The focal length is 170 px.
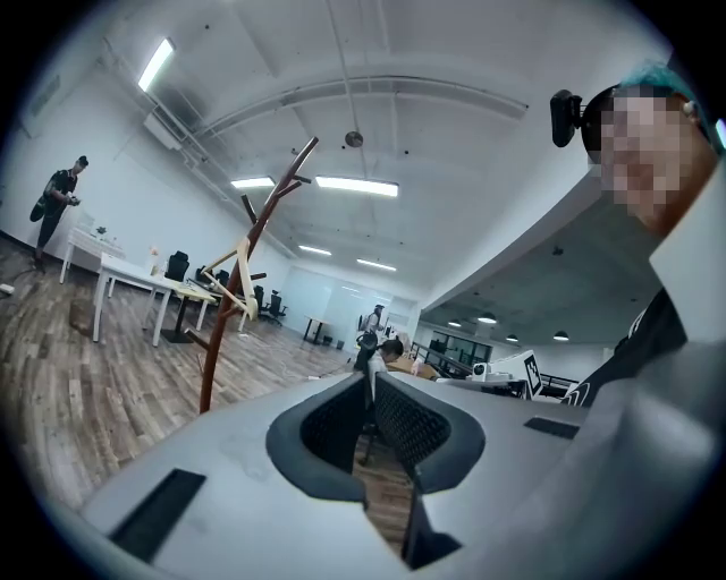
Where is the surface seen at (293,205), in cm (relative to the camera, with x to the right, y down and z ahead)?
(-201.7, -232.1, 431.3)

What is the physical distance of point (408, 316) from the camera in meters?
5.426

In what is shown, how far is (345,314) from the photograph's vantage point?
17.816ft

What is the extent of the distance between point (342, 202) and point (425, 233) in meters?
2.142

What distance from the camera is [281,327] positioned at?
5.163 meters

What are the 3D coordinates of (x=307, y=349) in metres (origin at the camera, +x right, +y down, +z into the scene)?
(-1.419, 1.517, 3.982)

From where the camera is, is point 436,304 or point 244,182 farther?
point 436,304

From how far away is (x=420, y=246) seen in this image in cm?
451.8

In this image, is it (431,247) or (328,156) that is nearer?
(328,156)

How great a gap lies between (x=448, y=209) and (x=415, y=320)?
3.529m

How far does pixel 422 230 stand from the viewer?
3844 mm

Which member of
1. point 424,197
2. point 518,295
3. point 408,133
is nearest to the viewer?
point 408,133

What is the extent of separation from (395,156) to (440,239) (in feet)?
7.621

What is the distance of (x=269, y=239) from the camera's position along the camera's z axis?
16.707 feet

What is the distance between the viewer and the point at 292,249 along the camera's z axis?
5.544 metres

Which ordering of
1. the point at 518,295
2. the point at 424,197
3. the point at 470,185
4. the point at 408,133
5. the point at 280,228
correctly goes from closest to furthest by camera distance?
1. the point at 408,133
2. the point at 470,185
3. the point at 424,197
4. the point at 518,295
5. the point at 280,228

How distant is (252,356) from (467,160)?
4.415m

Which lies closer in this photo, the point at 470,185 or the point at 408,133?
the point at 408,133

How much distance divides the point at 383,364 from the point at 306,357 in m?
2.531

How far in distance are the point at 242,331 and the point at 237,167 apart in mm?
3962

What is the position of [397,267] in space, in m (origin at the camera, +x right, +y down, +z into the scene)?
(1.068, -0.681, 5.607)

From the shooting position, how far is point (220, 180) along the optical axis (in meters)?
2.869

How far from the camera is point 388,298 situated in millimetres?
5484
